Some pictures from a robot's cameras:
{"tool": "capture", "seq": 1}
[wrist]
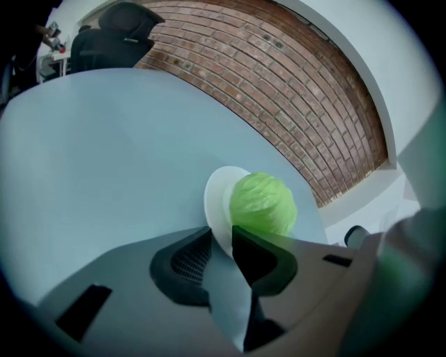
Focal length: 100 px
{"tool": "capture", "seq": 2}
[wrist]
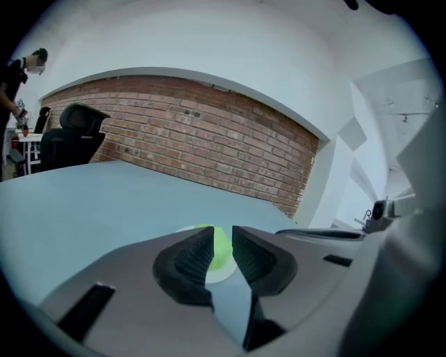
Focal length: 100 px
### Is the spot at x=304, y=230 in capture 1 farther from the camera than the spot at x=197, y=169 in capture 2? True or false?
False

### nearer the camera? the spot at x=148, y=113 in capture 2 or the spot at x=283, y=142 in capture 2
spot at x=148, y=113 in capture 2

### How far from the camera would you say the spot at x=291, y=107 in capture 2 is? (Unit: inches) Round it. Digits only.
21

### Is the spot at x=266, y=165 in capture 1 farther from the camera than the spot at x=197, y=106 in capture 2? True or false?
False

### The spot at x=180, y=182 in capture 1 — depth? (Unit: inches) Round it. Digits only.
5

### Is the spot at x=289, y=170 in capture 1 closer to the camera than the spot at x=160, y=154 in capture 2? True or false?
True

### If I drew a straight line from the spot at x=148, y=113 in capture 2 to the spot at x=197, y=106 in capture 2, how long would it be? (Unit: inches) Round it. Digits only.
14

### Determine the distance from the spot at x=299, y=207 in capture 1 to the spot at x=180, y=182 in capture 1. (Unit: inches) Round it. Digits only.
14

